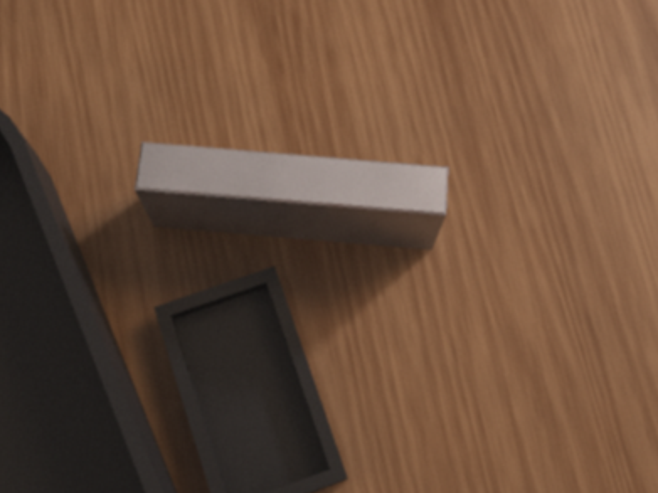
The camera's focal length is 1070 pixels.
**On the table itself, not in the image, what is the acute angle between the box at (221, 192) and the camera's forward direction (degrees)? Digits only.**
88

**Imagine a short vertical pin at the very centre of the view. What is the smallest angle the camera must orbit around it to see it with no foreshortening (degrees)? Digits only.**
75

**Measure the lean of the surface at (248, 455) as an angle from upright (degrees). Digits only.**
90

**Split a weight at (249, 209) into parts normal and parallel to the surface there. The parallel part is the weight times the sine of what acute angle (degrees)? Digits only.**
90

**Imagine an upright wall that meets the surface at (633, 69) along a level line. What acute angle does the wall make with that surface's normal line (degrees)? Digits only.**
0

